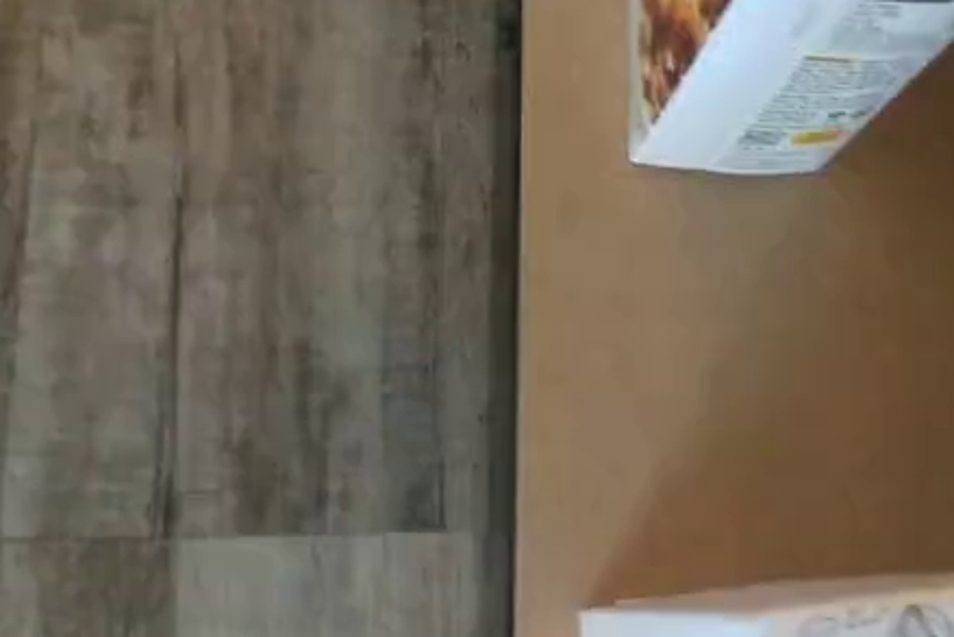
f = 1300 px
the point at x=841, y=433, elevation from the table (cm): 0.0
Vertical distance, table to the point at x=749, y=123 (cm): 4.6
